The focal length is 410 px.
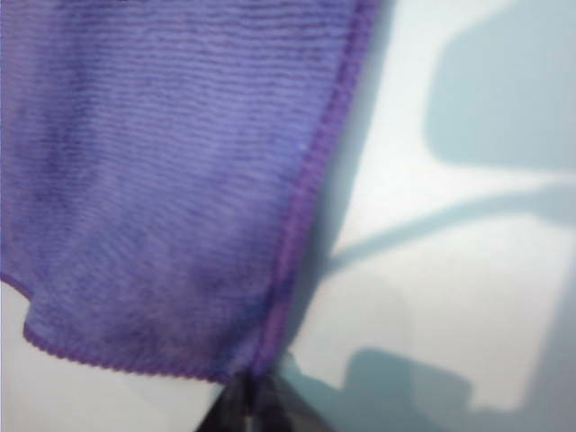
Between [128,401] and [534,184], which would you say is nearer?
[534,184]

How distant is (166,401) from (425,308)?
0.094 meters

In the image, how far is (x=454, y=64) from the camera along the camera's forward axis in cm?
7.7

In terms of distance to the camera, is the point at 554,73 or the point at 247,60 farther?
the point at 247,60

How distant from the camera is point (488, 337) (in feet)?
0.260

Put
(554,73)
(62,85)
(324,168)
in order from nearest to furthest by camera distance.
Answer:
1. (554,73)
2. (324,168)
3. (62,85)

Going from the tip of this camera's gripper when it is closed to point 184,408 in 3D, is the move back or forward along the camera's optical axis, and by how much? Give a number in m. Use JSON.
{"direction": "forward", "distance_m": 0.034}

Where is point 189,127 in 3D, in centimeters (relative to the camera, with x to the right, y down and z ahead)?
(-2.7, -2.3, 10.6)

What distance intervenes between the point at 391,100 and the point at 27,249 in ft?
0.442

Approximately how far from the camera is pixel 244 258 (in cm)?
10.0

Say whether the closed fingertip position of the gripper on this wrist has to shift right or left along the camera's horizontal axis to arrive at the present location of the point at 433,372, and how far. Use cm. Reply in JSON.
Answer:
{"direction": "right", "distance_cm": 3.8}

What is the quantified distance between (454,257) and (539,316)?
17mm

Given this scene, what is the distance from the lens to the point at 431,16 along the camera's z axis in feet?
0.255

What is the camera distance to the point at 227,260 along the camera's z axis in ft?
0.335

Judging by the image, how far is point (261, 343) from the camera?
0.103m

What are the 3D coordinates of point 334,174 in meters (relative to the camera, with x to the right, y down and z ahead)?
(0.009, -0.009, 0.092)

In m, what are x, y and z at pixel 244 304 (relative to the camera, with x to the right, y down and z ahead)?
(-0.012, 0.023, 0.104)

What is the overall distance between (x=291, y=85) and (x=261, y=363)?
0.222 feet

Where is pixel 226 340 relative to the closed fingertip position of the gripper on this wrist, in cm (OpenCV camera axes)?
(-0.9, -0.4, 1.3)

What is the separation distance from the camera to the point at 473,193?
0.254 feet

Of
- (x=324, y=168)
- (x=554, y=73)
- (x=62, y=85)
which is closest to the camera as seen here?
(x=554, y=73)

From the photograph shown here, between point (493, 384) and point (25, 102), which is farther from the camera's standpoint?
point (25, 102)

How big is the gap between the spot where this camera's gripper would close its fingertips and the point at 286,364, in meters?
0.013

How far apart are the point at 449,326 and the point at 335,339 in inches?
1.06

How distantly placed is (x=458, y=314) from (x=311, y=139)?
0.047m

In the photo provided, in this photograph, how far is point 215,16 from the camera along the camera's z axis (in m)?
0.098

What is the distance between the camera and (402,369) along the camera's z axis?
0.089 m
